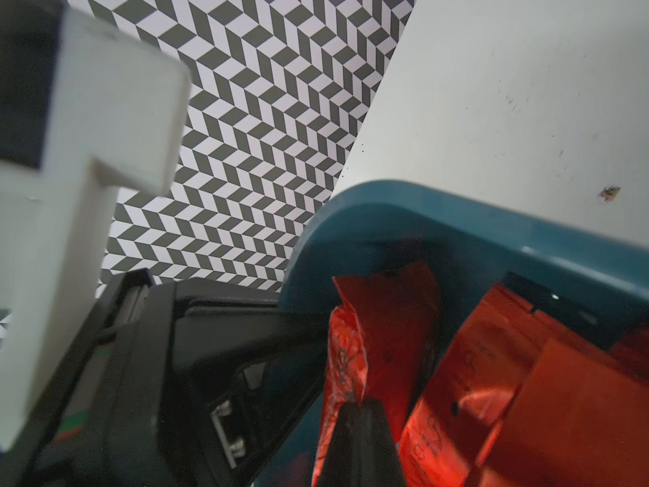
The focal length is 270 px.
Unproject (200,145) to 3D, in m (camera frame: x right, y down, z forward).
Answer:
(-0.170, -0.127, 0.391)

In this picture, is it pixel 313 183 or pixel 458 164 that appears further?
pixel 313 183

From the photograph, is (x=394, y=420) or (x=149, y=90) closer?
(x=149, y=90)

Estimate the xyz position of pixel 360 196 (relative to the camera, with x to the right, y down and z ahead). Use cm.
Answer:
(1.0, -1.2, 7.5)

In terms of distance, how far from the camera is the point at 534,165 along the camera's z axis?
0.667 ft

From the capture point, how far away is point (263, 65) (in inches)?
14.79

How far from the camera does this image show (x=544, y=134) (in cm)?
20.2

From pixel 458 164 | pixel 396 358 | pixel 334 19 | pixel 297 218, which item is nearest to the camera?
pixel 396 358

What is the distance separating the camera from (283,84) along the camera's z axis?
15.58 inches

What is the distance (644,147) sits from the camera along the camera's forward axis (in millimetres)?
158

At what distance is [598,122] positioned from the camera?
17.8cm

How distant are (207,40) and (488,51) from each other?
310 mm

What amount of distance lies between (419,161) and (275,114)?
23.1 cm

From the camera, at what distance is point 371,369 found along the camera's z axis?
83 mm

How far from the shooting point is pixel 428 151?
0.935ft

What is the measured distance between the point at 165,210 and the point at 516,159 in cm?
43.6

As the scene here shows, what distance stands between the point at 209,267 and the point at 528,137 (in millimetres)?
475

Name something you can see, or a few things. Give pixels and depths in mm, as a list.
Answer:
- box [439,219]: 58 mm
